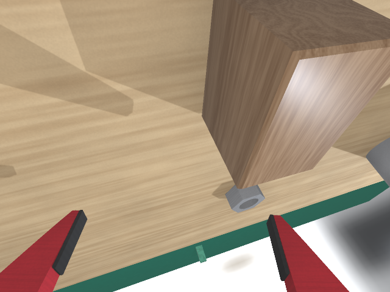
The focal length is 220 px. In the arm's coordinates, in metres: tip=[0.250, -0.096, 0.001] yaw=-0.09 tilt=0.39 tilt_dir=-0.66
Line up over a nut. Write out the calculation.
Nut: pixel (244, 196)
Where the gripper would land: (159, 155)
Gap right in the picture: about 0.068 m
Gap up in the picture: about -0.074 m
Picture right, in the arm's axes = (cos(yaw), sin(yaw)) = (cos(-0.09), sin(-0.09)) = (0.996, -0.090)
Picture up, in the arm's axes = (-sin(yaw), cos(yaw)) = (0.090, 0.996)
Move = gap right * picture right + gap up * picture up = 0.068 * (0.996, -0.090) + (-0.074) * (0.090, 0.996) = (0.061, -0.080) m
Target = tip + move = (0.250, -0.096) + (0.061, -0.080) = (0.311, -0.176) m
Distance to move = sqrt(0.061^2 + (-0.080)^2) = 0.101 m
Already lined up (within 0.02 m)? 0.101 >= 0.02, so no
